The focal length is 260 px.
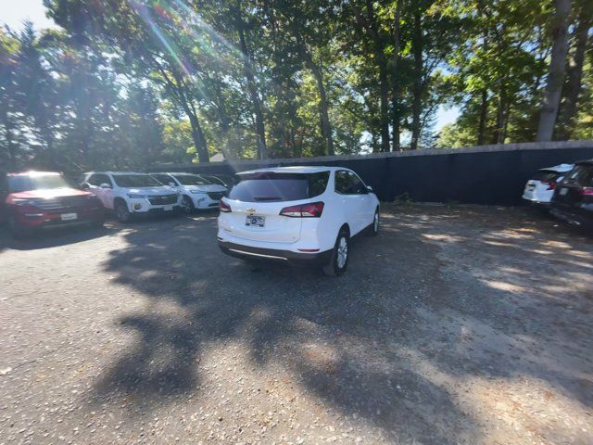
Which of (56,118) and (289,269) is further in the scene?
(56,118)

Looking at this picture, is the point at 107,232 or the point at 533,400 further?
the point at 107,232

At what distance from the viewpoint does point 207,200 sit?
10.4m

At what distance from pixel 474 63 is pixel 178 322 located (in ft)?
68.4

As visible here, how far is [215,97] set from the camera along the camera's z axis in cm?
1833

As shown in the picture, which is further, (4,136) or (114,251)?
(4,136)

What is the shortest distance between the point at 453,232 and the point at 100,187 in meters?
11.4

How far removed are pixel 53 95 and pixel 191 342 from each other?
18897 millimetres

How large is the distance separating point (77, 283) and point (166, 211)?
5007 mm

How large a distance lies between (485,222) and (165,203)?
1019cm

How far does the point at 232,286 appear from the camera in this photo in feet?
13.6

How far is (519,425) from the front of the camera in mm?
1874

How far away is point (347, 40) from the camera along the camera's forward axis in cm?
1572

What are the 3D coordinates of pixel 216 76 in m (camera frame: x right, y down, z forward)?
(-5.48, -9.98, 18.09)

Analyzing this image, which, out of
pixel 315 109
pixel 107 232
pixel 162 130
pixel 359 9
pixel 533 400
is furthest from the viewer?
pixel 315 109

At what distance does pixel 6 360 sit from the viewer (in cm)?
265

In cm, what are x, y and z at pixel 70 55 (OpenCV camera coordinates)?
(-1287, -954, 1509)

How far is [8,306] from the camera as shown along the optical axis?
370 centimetres

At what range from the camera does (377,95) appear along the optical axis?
17.5 metres

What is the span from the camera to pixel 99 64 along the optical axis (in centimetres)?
1638

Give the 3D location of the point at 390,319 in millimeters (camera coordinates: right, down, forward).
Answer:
(1130, 1164, 3180)

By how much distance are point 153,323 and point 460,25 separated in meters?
19.4

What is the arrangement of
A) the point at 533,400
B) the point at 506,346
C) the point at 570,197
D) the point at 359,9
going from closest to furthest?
the point at 533,400, the point at 506,346, the point at 570,197, the point at 359,9
